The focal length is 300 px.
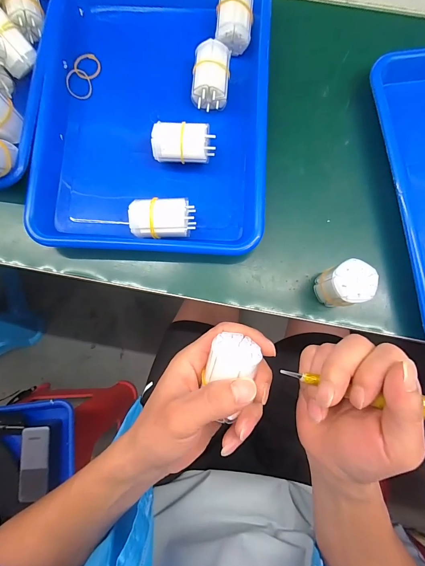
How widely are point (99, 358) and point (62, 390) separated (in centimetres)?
14.6

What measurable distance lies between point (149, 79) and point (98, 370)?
2.958 feet

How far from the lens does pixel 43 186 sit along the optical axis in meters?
0.33

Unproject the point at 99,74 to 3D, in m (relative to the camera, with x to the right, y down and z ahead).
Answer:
(-0.136, -0.252, 0.363)

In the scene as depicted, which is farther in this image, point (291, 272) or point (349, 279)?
point (291, 272)

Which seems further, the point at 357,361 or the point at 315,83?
the point at 315,83

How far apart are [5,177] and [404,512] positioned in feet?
4.48

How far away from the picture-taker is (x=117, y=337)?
1.05 m

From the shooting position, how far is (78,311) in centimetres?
103.8

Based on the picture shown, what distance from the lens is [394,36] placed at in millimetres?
387

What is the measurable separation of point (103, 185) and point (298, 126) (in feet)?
0.78

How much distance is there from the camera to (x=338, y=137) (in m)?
0.35

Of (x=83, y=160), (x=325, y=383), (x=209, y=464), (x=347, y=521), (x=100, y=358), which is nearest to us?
(x=325, y=383)

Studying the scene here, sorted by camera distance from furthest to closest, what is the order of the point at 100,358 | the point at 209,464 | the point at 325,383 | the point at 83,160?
1. the point at 100,358
2. the point at 209,464
3. the point at 83,160
4. the point at 325,383

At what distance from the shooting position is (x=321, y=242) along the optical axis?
1.103 ft

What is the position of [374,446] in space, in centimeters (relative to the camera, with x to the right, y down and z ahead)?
(10.8, 10.8, 19.9)

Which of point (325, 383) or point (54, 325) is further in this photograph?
point (54, 325)

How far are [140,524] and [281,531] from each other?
0.20 m

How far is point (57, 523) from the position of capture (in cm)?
26.8

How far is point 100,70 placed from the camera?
0.36 metres

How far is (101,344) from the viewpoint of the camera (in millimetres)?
1039

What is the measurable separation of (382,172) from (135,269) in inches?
11.85

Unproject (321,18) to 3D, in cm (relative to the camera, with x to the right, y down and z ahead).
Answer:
(13.4, -32.6, 37.1)
